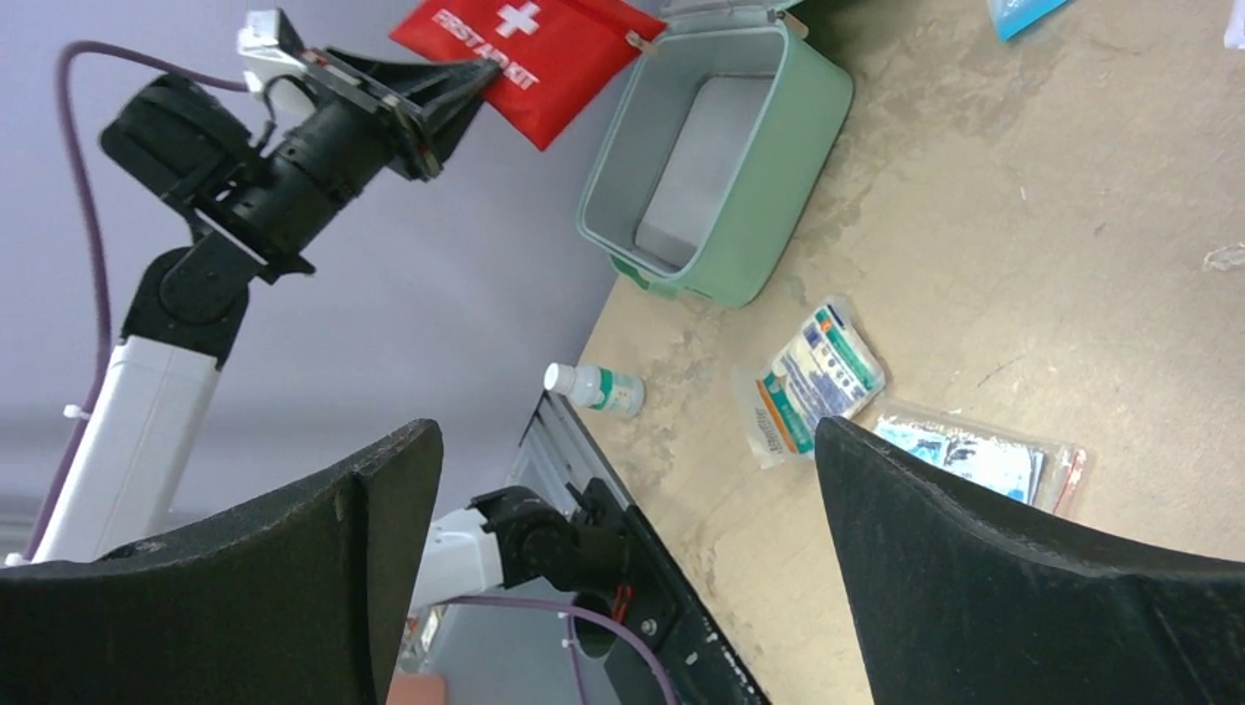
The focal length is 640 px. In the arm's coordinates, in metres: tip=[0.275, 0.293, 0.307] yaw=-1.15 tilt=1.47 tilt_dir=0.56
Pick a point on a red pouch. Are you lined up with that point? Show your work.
Red pouch: pixel (560, 43)
Where the gripper would land, going straight down: (1135, 565)
Error right in the image ~ -0.163 m
Error up in the image ~ 0.375 m
Image right, in the arm's axes = (cos(yaw), sin(yaw)) = (cos(-1.15), sin(-1.15)) = (0.408, -0.913)
Image up, in the arm's axes = (-sin(yaw), cos(yaw)) = (0.913, 0.408)
Move = error right * image right + error up * image up = -0.163 * (0.408, -0.913) + 0.375 * (0.913, 0.408) = (0.276, 0.302) m
Target = tip + move = (0.275, 0.293) + (0.276, 0.302) = (0.551, 0.595) m
Distance to move = sqrt(0.276**2 + 0.302**2) = 0.409 m
Lined up (within 0.02 m)? 0.409 >= 0.02, so no
